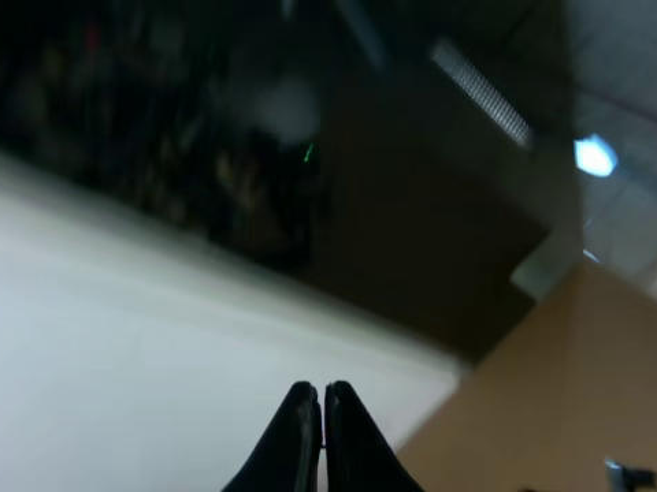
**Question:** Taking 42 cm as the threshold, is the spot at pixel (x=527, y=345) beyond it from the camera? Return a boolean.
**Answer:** True

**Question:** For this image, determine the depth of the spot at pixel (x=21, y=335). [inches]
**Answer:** ~12.7 in

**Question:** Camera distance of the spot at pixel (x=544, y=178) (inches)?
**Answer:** ~39.9 in

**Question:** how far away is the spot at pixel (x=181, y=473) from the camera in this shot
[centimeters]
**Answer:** ~46.4 cm

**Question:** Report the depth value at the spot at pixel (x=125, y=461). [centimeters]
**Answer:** ~40.9 cm

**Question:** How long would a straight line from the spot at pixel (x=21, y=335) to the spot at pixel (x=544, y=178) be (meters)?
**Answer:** ~1.021 m

